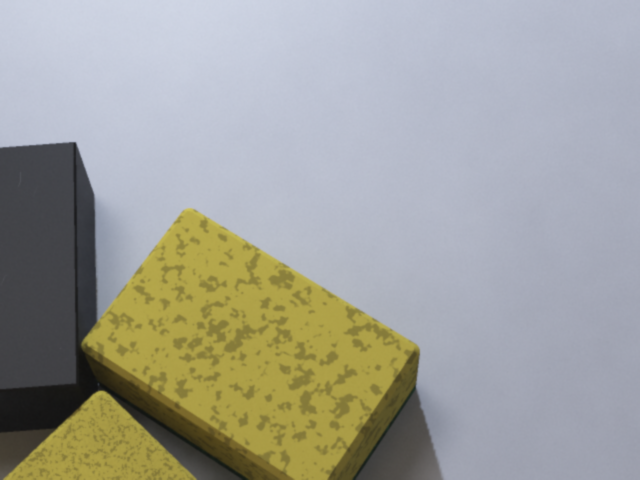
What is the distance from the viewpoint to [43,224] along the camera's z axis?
1.720 feet

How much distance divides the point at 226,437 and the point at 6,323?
82mm

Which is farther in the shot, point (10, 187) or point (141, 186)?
point (141, 186)

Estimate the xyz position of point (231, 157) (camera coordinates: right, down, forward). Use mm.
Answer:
(-33, -31, 582)

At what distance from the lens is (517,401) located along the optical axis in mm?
542

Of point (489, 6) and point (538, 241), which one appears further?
point (489, 6)

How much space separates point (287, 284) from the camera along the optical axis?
0.52 meters

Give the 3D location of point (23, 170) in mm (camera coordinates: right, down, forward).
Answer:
(-101, -24, 533)

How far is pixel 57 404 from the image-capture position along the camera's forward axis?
517 mm

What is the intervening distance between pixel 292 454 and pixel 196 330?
0.174 ft

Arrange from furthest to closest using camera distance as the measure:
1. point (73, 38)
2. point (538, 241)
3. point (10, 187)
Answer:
1. point (73, 38)
2. point (538, 241)
3. point (10, 187)

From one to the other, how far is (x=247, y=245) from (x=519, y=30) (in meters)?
0.15

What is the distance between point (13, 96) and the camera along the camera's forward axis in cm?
59.5

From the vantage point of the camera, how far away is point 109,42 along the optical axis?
1.981 feet

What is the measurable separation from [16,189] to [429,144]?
0.15 metres

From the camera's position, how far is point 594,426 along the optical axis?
0.54m

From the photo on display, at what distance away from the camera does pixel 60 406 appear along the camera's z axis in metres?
0.52
